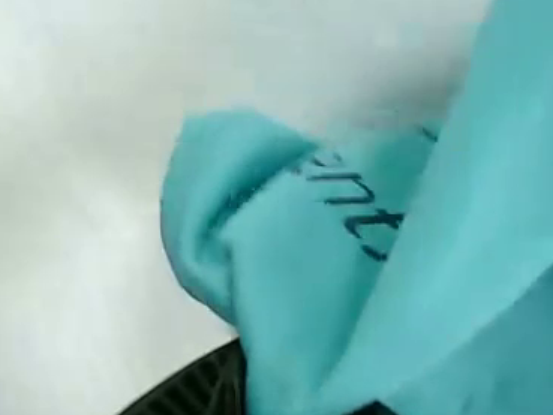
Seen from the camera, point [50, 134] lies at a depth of 10 inches.
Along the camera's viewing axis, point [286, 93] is 9 inches out.
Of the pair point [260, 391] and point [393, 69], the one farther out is point [393, 69].
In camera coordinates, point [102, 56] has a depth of 9 inches.
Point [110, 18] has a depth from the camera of 9 inches.
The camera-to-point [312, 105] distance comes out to 9 inches.
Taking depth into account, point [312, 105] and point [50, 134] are 4 inches apart.
